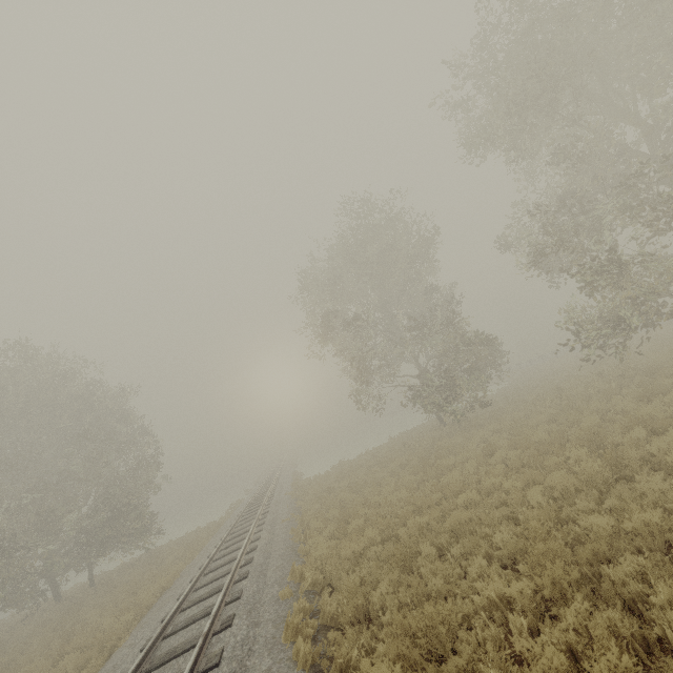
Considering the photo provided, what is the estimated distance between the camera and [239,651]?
6.40 metres

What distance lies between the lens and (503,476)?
10.2m

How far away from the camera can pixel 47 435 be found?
794 inches

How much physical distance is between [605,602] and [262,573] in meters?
8.83

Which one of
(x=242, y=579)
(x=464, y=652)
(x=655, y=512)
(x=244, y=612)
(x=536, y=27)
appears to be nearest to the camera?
(x=464, y=652)

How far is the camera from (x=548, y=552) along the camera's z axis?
213 inches

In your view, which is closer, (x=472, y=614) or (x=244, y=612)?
(x=472, y=614)

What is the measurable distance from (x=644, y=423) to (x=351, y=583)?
28.5ft

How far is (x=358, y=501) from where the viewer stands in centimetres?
1367

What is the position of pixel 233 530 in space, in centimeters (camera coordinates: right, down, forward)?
(-562, 1064, 1845)

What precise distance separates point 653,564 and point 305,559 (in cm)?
799

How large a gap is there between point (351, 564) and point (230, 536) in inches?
434

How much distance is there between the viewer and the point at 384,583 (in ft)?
22.4

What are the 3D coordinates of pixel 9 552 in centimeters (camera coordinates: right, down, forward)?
(-1621, 1073, 1670)

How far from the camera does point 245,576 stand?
10062 millimetres

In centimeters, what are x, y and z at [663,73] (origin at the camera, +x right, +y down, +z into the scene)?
(1333, -1076, 1374)

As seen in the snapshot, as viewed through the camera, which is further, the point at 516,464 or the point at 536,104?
the point at 536,104

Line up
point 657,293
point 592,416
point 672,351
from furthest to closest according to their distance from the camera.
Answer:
point 672,351
point 657,293
point 592,416

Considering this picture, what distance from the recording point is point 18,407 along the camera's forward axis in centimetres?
2075

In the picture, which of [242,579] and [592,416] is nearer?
[242,579]

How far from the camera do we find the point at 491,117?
49.0 ft
